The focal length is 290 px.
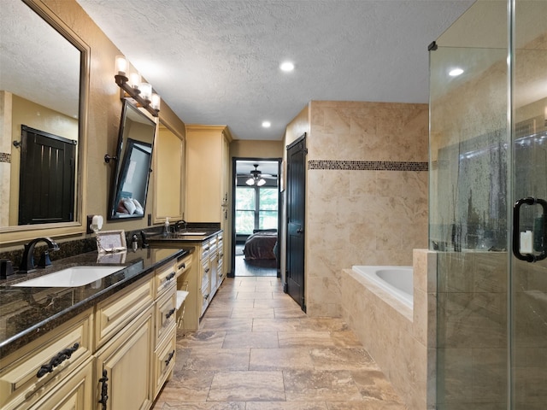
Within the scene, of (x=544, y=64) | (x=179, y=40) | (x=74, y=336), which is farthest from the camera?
(x=179, y=40)

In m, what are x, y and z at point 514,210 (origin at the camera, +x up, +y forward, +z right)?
(-0.02, 1.28, 1.09)

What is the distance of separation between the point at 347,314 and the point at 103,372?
2490 mm

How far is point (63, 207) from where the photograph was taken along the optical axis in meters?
1.69

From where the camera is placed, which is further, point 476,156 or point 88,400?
point 476,156

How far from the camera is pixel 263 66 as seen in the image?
98.1 inches

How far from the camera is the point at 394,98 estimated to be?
128 inches

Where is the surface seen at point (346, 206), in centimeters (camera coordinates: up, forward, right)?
(-2, 336, 86)

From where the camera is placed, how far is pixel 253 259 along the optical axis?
688cm

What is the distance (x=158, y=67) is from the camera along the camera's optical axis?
2529 mm

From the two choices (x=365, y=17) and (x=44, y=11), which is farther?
(x=365, y=17)

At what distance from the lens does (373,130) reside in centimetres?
338

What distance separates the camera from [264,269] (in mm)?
5766

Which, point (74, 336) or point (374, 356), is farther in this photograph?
point (374, 356)

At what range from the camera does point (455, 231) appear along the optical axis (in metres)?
1.65

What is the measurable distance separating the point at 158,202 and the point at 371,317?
8.21ft

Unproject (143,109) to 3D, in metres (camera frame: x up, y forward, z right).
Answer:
(0.90, 2.70, -1.23)

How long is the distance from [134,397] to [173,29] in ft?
7.38

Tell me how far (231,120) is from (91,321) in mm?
3403

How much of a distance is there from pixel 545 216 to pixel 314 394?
165 cm

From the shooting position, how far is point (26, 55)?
4.64ft

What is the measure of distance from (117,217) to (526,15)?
9.26 ft

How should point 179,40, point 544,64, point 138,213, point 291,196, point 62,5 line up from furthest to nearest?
point 291,196, point 138,213, point 179,40, point 62,5, point 544,64
